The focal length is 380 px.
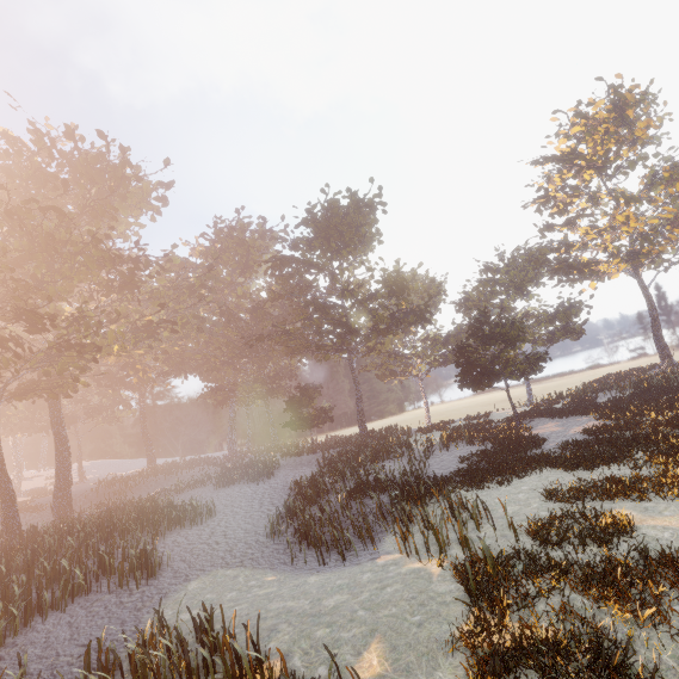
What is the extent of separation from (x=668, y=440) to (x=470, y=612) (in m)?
14.2

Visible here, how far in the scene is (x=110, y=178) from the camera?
35.9 m

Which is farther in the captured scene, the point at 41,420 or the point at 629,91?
the point at 41,420

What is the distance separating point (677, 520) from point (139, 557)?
18856mm

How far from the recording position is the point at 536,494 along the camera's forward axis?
14449 millimetres

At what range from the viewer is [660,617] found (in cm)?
679

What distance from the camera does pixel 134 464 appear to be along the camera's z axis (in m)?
67.6

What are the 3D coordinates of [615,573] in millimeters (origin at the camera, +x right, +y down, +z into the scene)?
(5888, 5002, 8134)

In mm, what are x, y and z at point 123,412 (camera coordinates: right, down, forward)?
(-33248, 11205, 58697)

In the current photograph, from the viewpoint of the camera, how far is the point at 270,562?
15.6m

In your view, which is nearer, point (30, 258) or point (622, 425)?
point (622, 425)

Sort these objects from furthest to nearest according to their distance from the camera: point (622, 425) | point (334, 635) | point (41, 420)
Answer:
point (41, 420), point (622, 425), point (334, 635)

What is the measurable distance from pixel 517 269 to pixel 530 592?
43.9 m

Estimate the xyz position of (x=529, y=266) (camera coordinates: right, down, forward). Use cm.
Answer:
(2246, -862, 4527)

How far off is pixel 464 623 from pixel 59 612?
551 inches

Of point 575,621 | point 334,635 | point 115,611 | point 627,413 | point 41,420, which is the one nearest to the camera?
point 575,621

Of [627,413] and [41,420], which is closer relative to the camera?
[627,413]

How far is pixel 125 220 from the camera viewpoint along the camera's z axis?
42557 millimetres

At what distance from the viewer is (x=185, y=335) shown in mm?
42175

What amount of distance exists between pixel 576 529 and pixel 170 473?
46.9m

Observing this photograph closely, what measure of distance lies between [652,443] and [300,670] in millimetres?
17169

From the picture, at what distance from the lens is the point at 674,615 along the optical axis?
7.01 meters

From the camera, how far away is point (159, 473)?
169ft
